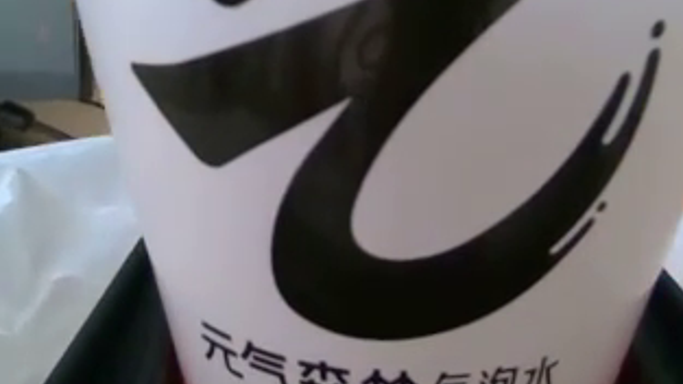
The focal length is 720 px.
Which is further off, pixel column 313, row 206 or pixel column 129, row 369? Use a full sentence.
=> Measured from the camera, the farther of pixel column 313, row 206 and pixel column 129, row 369 is pixel column 129, row 369.
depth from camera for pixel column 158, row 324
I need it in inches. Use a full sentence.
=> The camera's distance to pixel column 158, row 324 comes out to 3.7 inches.
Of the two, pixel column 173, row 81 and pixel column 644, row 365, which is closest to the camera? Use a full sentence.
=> In the depth comparison of pixel column 173, row 81 and pixel column 644, row 365, the closer one is pixel column 173, row 81.
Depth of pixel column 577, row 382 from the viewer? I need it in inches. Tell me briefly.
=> The camera depth at pixel column 577, row 382 is 3.1 inches.
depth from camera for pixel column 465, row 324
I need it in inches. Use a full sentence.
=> Looking through the camera, pixel column 465, row 324 is about 2.7 inches away.
